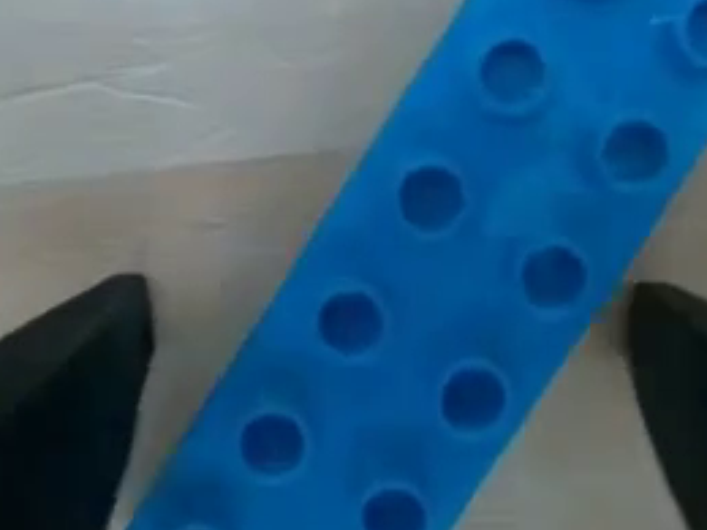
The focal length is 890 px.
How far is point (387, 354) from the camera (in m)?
0.10
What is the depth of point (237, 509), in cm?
9.5
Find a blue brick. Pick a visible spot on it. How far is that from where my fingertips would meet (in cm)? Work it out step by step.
Where the fingertips would meet: at (393, 315), depth ≈ 10.9 cm
Blue brick: at (485, 226), depth ≈ 9.5 cm
Forward = object depth - fingertip depth = 9.5 - 10.9 = -1.4 cm
Right of the fingertips ≈ 0.8 cm
Down from the fingertips ≈ -1.2 cm
Distance = sqrt(forward^2 + right^2 + down^2) = sqrt((-1.4)^2 + 0.8^2 + (-1.2)^2) = 2.0 cm
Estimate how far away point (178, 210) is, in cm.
10.1
